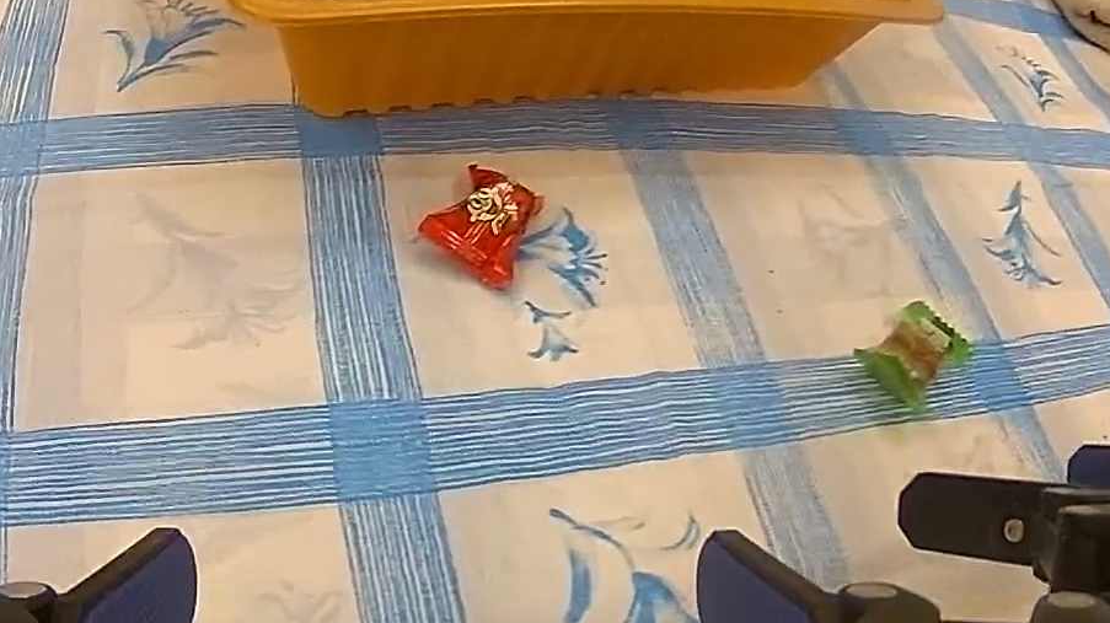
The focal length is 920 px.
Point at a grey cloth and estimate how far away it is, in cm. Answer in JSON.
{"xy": [1109, 4], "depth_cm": 46.7}
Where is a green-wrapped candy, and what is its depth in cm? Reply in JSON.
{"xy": [912, 354], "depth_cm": 27.5}
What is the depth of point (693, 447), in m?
0.26
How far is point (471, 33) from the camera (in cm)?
28.0
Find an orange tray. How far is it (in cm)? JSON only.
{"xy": [594, 58], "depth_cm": 31.1}
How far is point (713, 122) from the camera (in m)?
0.34
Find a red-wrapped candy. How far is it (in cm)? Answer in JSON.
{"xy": [481, 225], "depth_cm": 27.5}
